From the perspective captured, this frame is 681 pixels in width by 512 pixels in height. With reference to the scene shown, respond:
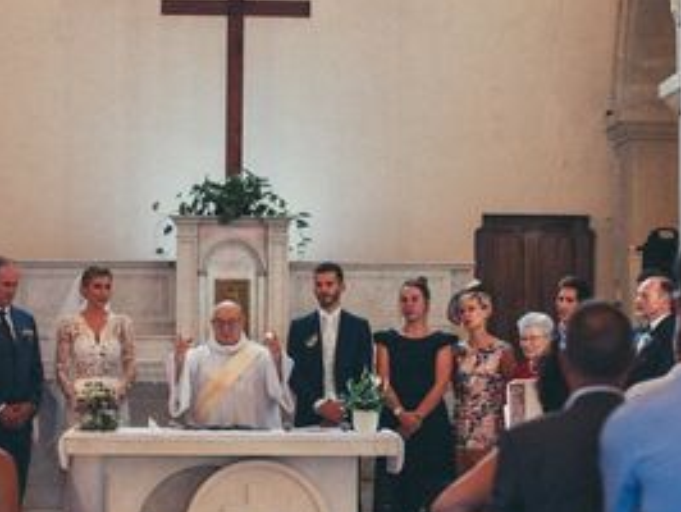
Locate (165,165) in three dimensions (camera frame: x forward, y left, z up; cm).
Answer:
(1539, 126, 65)

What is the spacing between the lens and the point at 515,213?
15.4m

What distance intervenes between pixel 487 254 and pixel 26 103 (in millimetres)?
3483

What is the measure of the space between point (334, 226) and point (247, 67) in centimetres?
131

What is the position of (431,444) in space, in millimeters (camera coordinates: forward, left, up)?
(11186, -478, -989)

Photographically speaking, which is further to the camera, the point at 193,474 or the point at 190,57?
the point at 190,57

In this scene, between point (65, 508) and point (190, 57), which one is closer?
point (65, 508)

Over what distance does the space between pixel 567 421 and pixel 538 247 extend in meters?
10.8

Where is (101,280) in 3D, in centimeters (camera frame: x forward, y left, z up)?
(1105, 124, -13)

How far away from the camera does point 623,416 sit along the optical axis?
396cm

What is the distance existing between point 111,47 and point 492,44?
2.76 metres

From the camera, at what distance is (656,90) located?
594 inches

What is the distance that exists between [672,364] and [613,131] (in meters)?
6.95

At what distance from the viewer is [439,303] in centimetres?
1437

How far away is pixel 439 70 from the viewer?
15.5m

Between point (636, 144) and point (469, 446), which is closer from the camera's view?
point (469, 446)

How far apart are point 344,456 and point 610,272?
5.77 m

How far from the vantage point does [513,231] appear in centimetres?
1538

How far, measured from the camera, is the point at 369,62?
15.5 metres

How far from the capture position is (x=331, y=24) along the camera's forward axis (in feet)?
50.8

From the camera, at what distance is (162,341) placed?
13.6 metres
